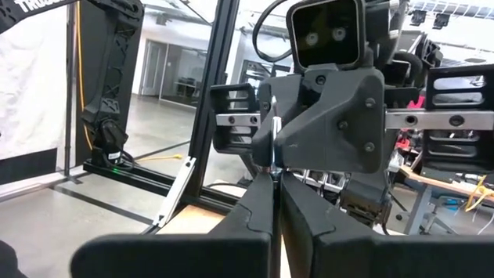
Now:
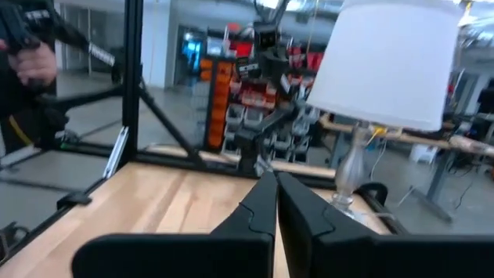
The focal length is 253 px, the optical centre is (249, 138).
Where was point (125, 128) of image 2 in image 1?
[191, 159]
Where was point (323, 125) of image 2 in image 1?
[408, 175]
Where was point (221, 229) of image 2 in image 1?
on the gripper
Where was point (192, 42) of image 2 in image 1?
[253, 78]
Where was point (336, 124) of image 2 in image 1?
[423, 176]
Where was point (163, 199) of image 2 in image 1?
out of view
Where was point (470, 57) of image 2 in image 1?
out of view
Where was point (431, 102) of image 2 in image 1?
out of view
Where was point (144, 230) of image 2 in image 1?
out of view
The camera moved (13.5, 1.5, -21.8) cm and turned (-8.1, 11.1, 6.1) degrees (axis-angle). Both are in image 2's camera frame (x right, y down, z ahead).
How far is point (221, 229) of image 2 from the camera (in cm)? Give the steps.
Same point in image 1: it moves with the camera, so can't triangulate
Depth by eye: about 6.0 cm
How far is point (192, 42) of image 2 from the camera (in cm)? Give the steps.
Same point in image 1: (253, 78)
Lens distortion: small
Without the rotation = (253, 78) rotated by (8.1, -11.1, -6.1) degrees = (194, 40)
Parallax in x = 194 - 192 = 2 px, too small to triangulate
Depth by eye: about 498.3 cm
